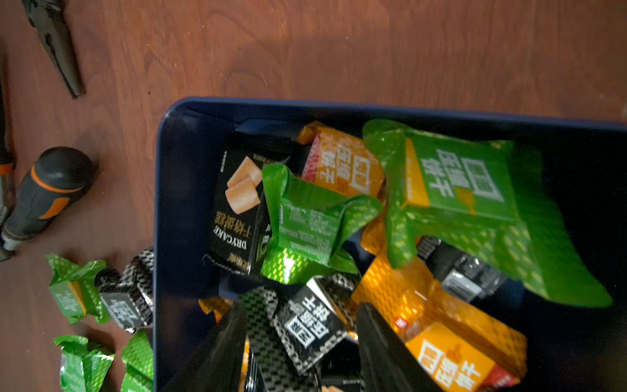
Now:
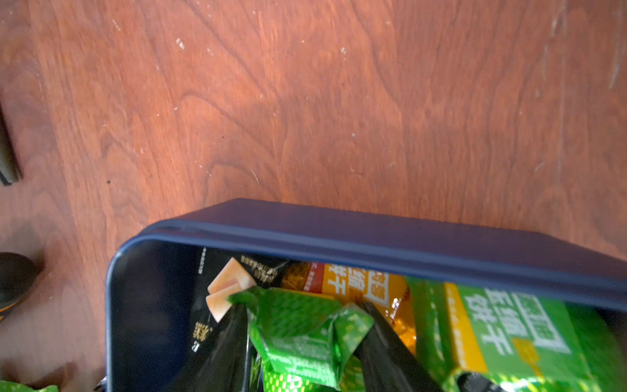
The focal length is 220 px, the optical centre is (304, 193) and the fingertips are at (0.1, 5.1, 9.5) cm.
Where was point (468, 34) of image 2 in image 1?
out of view
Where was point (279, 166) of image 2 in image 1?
[284, 70]
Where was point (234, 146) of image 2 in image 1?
[248, 55]
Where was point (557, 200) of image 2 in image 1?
[526, 86]
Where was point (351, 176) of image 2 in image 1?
[344, 75]
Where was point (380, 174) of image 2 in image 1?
[368, 71]
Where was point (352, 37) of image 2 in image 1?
out of view
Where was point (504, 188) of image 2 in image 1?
[477, 78]
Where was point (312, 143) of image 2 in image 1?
[312, 48]
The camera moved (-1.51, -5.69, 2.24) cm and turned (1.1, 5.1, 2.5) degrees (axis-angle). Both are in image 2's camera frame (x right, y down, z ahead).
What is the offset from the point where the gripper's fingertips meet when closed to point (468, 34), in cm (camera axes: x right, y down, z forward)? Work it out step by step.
Match in image 1: out of view, so can't triangulate
Depth ≈ 10.0 cm
Right of the camera ≈ 7.5 cm
Down from the camera ≈ -6.8 cm
From the fingertips = (right, down, depth) − fingertips = (7.5, -6.8, 10.0) − (0.1, 5.1, 9.5) = (7.4, -11.9, 0.5) cm
Would closing now pinch that exact spot? no
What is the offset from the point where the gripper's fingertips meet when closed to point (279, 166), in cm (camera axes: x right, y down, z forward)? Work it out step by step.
Match in image 1: (284, 70)
Lens distortion: small, but non-square pixels can throw off triangulation
Depth ≈ 12.0 cm
Right of the camera ≈ -1.4 cm
Down from the camera ≈ -1.3 cm
From the fingertips = (right, down, depth) − fingertips = (-1.4, -1.3, 12.0) − (0.1, 5.1, 9.5) = (-1.5, -6.4, 2.5) cm
Would closing now pinch that exact spot? no
